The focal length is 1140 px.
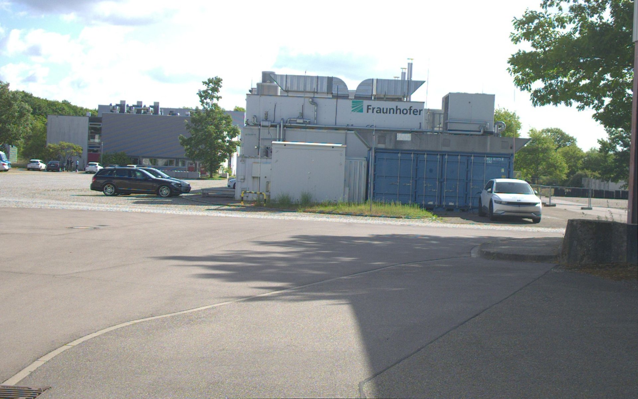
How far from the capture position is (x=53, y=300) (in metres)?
12.9

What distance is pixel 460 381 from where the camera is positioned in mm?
8416

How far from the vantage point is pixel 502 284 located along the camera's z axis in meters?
16.2

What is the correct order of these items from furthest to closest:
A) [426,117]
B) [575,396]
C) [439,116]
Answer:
[439,116], [426,117], [575,396]

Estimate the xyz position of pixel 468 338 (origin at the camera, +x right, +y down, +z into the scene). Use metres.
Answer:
(1.42, 1.33, 10.69)

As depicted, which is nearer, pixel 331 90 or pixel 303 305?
pixel 303 305

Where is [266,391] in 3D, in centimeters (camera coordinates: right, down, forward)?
(-36, 138, 805)

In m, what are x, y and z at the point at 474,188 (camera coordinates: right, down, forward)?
(6.67, -0.30, 48.39)

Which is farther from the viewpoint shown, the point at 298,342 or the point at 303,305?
the point at 303,305

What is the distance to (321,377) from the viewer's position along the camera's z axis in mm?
8537

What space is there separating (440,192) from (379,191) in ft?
8.48

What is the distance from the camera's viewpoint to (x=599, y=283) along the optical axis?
1668cm

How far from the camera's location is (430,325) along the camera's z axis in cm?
1154

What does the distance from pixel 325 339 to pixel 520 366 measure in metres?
2.10

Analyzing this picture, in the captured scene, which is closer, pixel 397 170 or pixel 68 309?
pixel 68 309

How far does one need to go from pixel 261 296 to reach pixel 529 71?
57.9ft

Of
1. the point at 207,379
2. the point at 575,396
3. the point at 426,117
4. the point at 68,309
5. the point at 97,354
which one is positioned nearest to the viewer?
the point at 575,396

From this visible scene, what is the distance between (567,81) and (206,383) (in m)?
23.6

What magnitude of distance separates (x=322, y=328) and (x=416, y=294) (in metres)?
3.80

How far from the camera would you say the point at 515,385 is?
27.4 ft

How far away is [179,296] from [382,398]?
6.52m

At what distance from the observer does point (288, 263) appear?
18.9 metres

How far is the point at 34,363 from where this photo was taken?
30.2 feet
